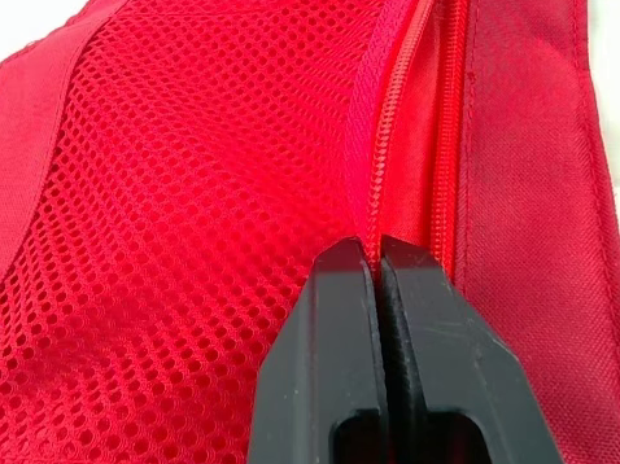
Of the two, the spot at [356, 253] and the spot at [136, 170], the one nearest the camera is the spot at [356, 253].
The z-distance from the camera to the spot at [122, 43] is fifteen centimetres.
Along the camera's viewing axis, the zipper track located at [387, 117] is eleven centimetres out.
